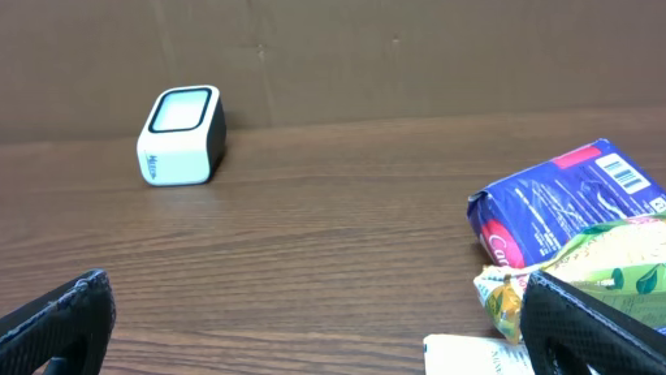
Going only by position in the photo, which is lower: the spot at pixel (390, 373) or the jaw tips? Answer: the spot at pixel (390, 373)
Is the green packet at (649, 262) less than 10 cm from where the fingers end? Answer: no
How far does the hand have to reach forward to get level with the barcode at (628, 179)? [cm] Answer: 18.9
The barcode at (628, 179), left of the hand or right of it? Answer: right
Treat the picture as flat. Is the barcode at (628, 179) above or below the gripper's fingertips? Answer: above
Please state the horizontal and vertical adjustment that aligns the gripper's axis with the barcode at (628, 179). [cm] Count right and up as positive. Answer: (22.3, -7.9)
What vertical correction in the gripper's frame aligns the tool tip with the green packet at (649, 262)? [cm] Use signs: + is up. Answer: -7.9
